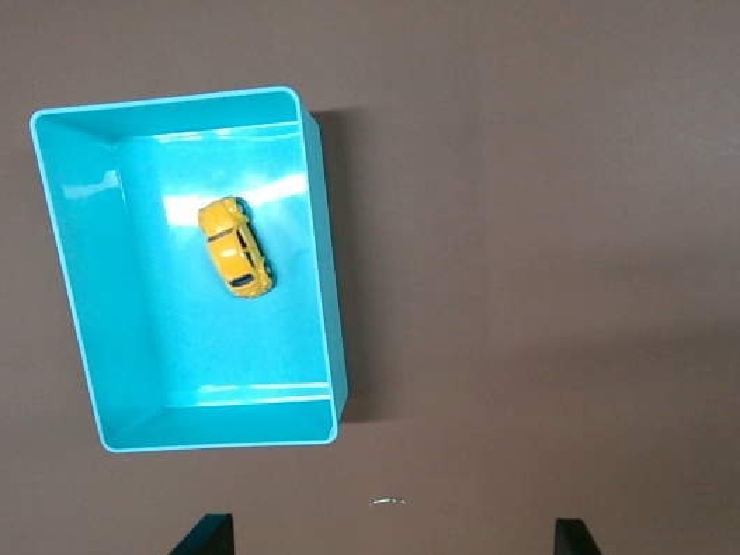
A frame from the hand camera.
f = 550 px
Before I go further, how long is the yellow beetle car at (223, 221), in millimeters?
Roughly 102 millimeters at its longest.
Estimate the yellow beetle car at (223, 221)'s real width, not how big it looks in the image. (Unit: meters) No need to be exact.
About 0.05 meters across.
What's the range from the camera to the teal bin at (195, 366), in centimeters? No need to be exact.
Somewhere near 62 centimeters.
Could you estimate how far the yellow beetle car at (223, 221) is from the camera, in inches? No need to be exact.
Somewhere near 22 inches.
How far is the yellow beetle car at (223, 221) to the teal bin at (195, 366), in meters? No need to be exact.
That's roughly 0.18 meters.
